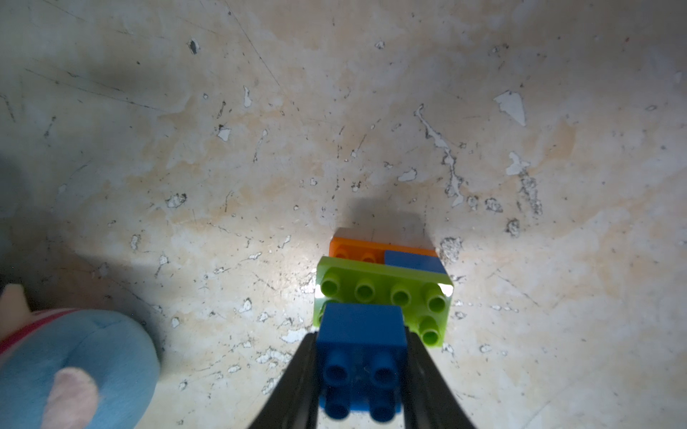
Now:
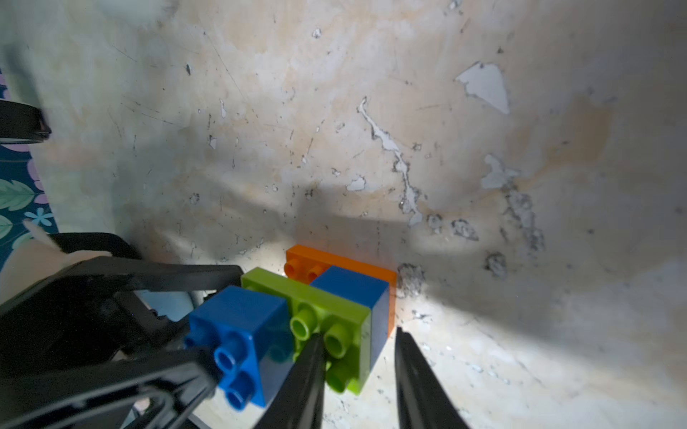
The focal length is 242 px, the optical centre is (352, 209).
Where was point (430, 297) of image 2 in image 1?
[465, 261]
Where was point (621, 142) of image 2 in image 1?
[580, 145]
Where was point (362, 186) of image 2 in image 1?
[413, 176]
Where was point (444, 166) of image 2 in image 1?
[482, 159]
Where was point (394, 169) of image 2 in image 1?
[443, 162]
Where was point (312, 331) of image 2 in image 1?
[414, 298]
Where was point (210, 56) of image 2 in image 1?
[235, 39]
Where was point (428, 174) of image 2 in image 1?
[469, 166]
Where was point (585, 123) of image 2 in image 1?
[564, 134]
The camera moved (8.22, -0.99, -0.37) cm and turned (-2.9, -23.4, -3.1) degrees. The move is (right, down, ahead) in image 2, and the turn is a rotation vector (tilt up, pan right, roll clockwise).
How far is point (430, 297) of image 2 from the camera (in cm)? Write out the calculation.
Same point in image 1: (465, 261)
Lens distortion: small
With the camera's turn undone = (465, 261) rotated by (2.9, 23.4, 3.1) degrees = (617, 276)
Shift in x = 617 − 430 = 187 px
Pixels from centre = 617 − 352 = 265 px
Depth = (focal length × move right − pixels from centre × move ahead) / shift = (242 × 8.22 − 265 × (-0.37)) / 187 = (1989.24 − (-98.05)) / 187 = 2087.29 / 187 = 11.2 cm
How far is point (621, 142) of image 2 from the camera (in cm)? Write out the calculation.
Same point in image 1: (580, 145)
Lens distortion: small
With the camera's turn undone = (580, 145) rotated by (2.9, 23.4, 3.1) degrees = (935, 98)
Shift in x = 935 − 621 = 314 px
Pixels from centre = 935 − 352 = 583 px
Depth = (focal length × move right − pixels from centre × move ahead) / shift = (242 × 8.22 − 583 × (-0.37)) / 314 = (1989.24 − (-215.71)) / 314 = 2204.95 / 314 = 7.0 cm
